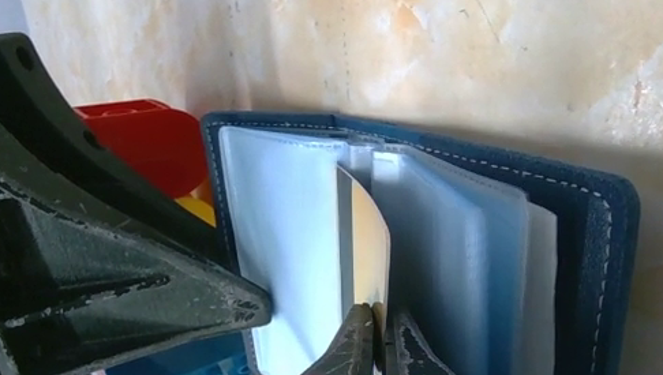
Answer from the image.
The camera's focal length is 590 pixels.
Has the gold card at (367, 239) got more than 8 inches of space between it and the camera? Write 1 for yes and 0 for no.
0
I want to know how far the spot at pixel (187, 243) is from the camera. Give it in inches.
Approximately 8.3 inches.
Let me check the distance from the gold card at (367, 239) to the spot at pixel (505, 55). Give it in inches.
Approximately 2.2 inches.
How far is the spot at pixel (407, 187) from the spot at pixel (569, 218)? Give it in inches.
Approximately 1.7 inches.
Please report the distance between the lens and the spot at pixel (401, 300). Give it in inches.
Approximately 5.8 inches.
